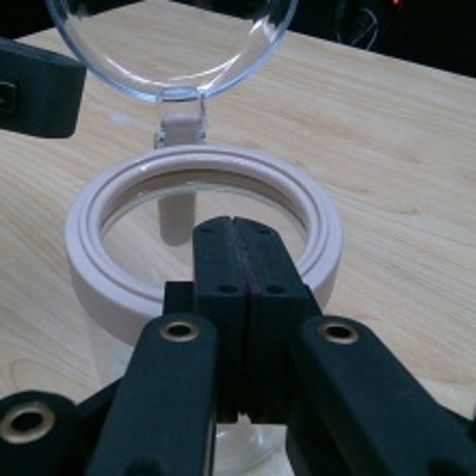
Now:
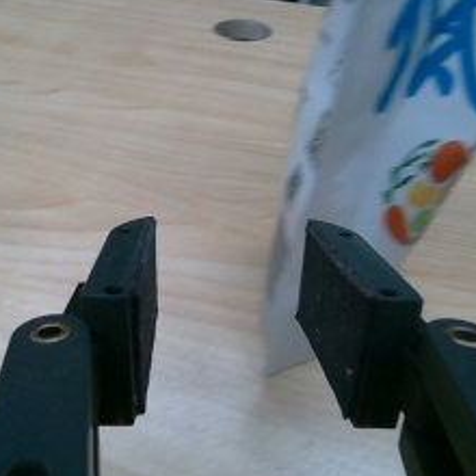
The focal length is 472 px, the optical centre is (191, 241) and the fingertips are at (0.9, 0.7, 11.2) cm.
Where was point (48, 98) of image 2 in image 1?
[408, 221]
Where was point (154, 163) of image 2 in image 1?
out of view
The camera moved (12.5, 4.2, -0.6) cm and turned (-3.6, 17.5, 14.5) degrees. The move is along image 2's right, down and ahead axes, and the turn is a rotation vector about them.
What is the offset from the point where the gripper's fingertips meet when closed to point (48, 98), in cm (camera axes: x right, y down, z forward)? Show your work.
Match in image 1: (408, 221)
Lens distortion: small
Without the rotation = (408, 221) rotated by (3.6, -17.5, -14.5) degrees = (239, 162)
Shift in x = 239 - 48 = 191 px
Pixels from centre = 239 - 191 = 48 px
Depth = (focal length * move right - pixels from centre * move ahead) / shift = (472 * 12.5 - 48 * (-0.6)) / 191 = (5900 - (-28.8)) / 191 = 5928.8 / 191 = 31.0 cm
Right of the camera = (x - centre x) * depth / focal length = (48 - 191) * 31.0 / 472 = -9.4 cm
Down from the camera = (y - centre y) * depth / focal length = (98 - 241) * 31.0 / 472 = -9.4 cm
From the fingertips = (right, down, depth) - fingertips = (-9.4, -9.4, 31.0) - (0.9, 0.7, 11.2) = (-10.3, -10.1, 19.8) cm
Is that point where the fingertips would close? no
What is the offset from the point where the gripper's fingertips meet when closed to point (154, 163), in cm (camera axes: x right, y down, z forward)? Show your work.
Match in image 1: out of view, so can't triangulate
Depth ~ 25.9 cm
Right of the camera = (x - centre x) * depth / focal length = (154 - 191) * 25.9 / 472 = -2.0 cm
Down from the camera = (y - centre y) * depth / focal length = (163 - 241) * 25.9 / 472 = -4.3 cm
From the fingertips = (right, down, depth) - fingertips = (-2.0, -4.3, 25.9) - (0.9, 0.7, 11.2) = (-2.9, -5.0, 14.7) cm
Is that point where the fingertips would close? no
